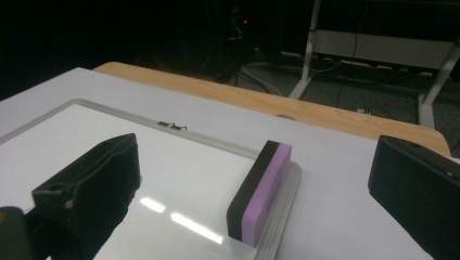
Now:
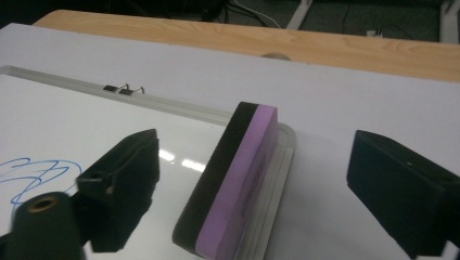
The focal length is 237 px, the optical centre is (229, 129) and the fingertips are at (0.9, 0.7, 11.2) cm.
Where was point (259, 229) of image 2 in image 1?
[276, 226]
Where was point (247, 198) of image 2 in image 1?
[271, 200]
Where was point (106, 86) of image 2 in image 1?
[160, 121]
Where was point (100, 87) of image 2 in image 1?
[155, 122]
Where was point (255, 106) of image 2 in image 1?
[278, 144]
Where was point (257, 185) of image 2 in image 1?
[276, 195]
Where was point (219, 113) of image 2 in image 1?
[247, 149]
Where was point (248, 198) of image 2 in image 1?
[272, 200]
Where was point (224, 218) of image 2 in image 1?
[260, 203]
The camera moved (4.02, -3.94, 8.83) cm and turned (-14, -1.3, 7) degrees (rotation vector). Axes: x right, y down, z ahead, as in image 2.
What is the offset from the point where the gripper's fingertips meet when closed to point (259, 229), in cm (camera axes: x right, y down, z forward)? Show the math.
Same point in image 1: (276, 226)
Lens distortion: small
Without the rotation = (276, 226) rotated by (14, 1.3, -7) degrees = (286, 158)
Shift in y = 158 - 229 = -71 px
Pixels from centre = 158 - 129 = 29 px
Depth = (focal length * move down - pixels from centre * move ahead) / shift = (237 * (-3.94) - 29 * 8.83) / (-71) = (-933.78 - 256.07) / (-71) = -1189.85 / (-71) = 16.8 cm
Right of the camera = (x - centre x) * depth / focal length = (259 - 229) * 16.8 / 237 = 2.1 cm
Down from the camera = (y - centre y) * depth / focal length = (229 - 129) * 16.8 / 237 = 7.1 cm
Offset = (right, down, depth) - fingertips = (2.1, 7.1, 16.8) - (0.9, 0.7, 11.2) = (1.2, 6.4, 5.6) cm
Between the fingers? no
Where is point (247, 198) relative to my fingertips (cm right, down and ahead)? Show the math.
Same point in image 1: (271, 200)
Lens distortion: small
Without the rotation = (271, 200) rotated by (14, 1.3, -7) degrees = (279, 135)
Shift in y = 135 - 198 = -63 px
Pixels from centre = 135 - 129 = 6 px
Depth = (focal length * move down - pixels from centre * move ahead) / shift = (237 * (-3.94) - 6 * 8.83) / (-63) = (-933.78 - 52.98) / (-63) = -986.76 / (-63) = 15.7 cm
Right of the camera = (x - centre x) * depth / focal length = (247 - 229) * 15.7 / 237 = 1.2 cm
Down from the camera = (y - centre y) * depth / focal length = (198 - 129) * 15.7 / 237 = 4.6 cm
Offset = (right, down, depth) - fingertips = (1.2, 4.6, 15.7) - (0.9, 0.7, 11.2) = (0.3, 3.9, 4.5) cm
Between the fingers? no
